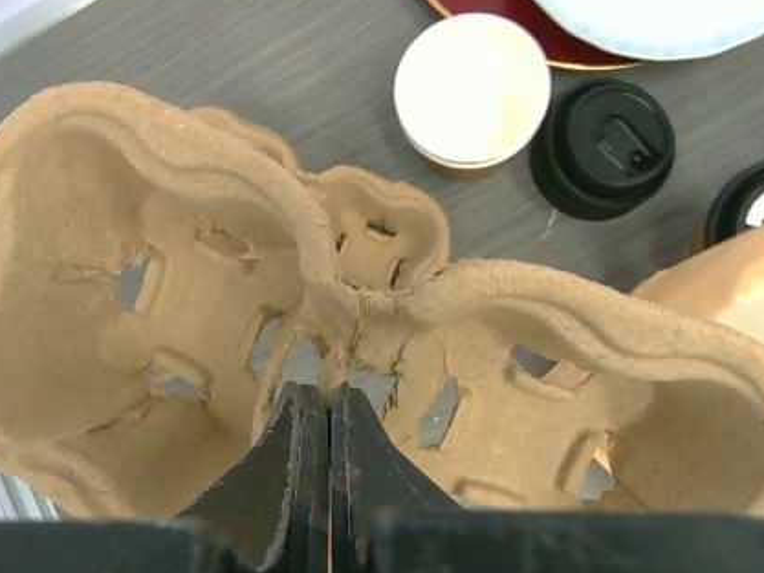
### Say the depth of the round black plastic lid at (x=603, y=149). In m, please.
0.46 m

### Is the round black plastic lid at (x=603, y=149)'s width under 0.2 m? Write 1 for yes and 0 for no.
1

